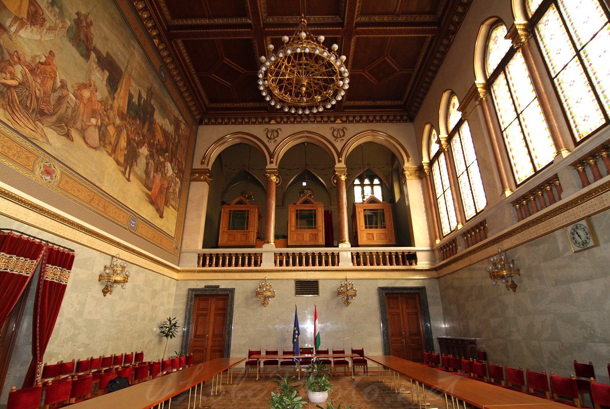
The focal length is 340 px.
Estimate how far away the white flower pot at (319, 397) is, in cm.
512.1
